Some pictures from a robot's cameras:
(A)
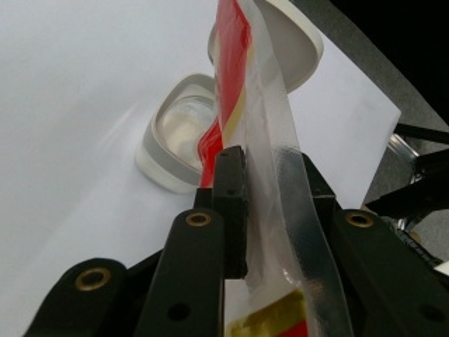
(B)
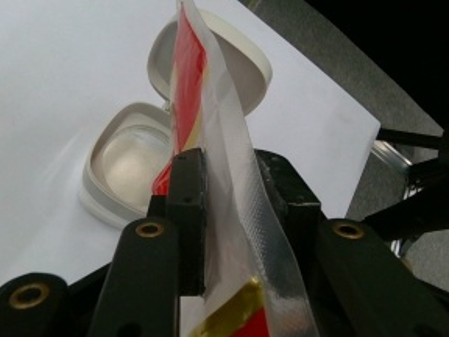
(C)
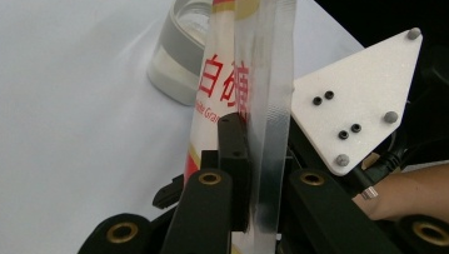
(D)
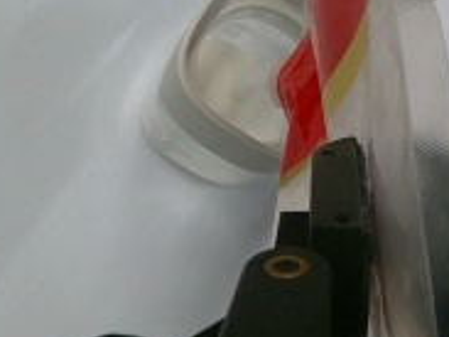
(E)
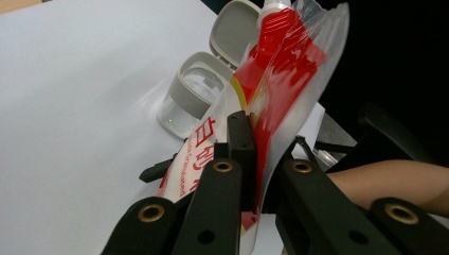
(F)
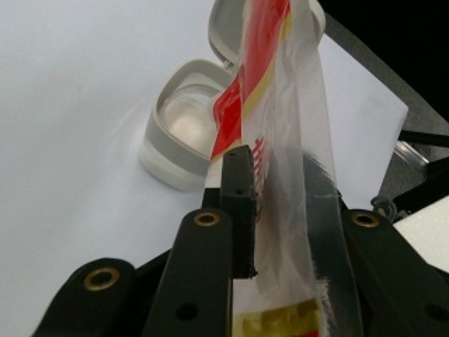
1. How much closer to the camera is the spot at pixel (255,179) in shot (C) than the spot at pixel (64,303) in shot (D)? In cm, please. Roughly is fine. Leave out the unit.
20
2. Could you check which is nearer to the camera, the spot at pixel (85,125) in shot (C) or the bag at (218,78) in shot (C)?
bag at (218,78) in shot (C)
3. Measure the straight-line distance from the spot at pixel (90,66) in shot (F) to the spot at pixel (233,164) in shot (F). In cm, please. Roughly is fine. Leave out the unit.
27
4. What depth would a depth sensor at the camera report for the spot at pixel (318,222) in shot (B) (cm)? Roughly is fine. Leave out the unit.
8
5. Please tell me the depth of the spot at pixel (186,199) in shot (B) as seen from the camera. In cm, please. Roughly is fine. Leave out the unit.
8
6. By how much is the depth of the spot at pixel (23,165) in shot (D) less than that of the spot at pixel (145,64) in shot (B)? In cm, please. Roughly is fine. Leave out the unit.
7
